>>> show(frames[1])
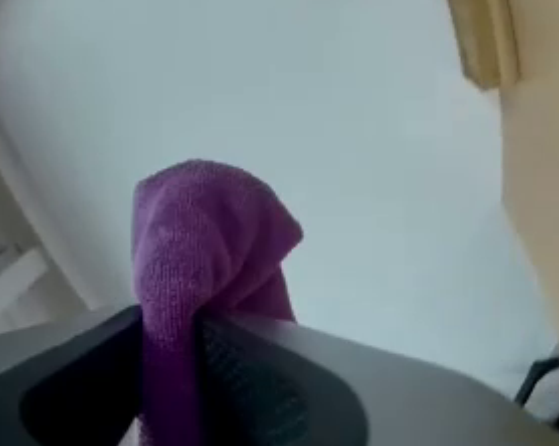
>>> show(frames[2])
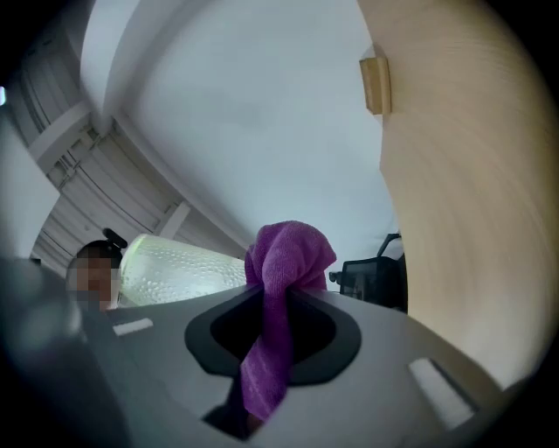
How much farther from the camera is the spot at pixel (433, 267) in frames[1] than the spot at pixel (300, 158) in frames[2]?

6.5 inches

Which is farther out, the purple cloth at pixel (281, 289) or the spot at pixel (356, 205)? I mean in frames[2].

the spot at pixel (356, 205)

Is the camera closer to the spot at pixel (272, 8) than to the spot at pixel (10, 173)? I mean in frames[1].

yes

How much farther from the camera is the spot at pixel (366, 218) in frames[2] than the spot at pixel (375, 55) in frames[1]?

15.7 inches

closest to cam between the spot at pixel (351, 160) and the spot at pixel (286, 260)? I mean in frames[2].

the spot at pixel (286, 260)

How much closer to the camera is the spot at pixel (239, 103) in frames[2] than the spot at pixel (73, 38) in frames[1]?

4.0 inches

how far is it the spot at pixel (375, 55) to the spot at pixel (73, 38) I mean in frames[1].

~33.4 inches

